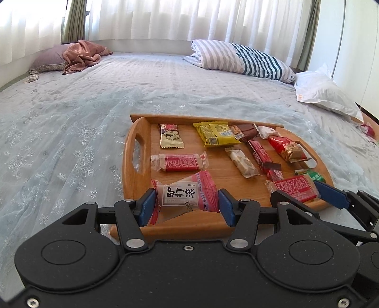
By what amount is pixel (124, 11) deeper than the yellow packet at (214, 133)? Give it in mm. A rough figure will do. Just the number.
795
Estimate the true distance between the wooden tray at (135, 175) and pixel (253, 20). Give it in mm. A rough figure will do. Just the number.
1797
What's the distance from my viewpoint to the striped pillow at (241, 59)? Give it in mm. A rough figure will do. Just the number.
1114
